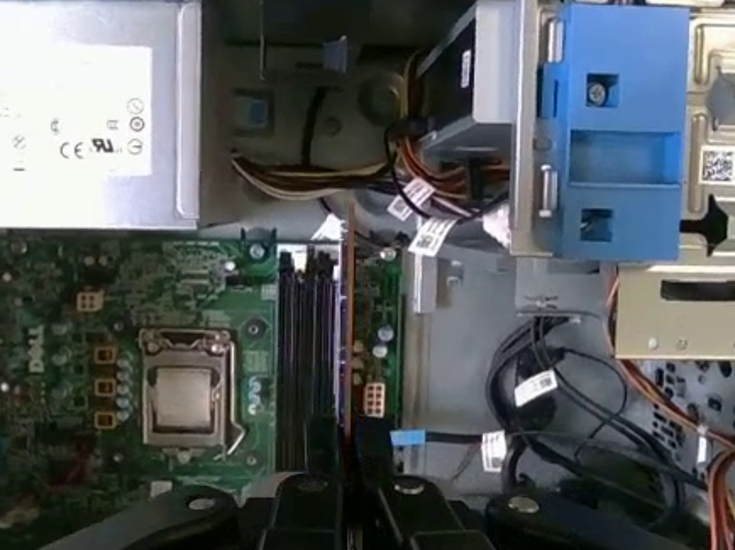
the blue bracket located at (615, 92) distance from viewpoint: 0.216 m
the CPU socket located at (188, 396) width estimate: 0.050 m
object width the blue bracket located at (615, 92): 0.042 m
the blue bracket located at (615, 92) longest visible dimension: 0.081 m
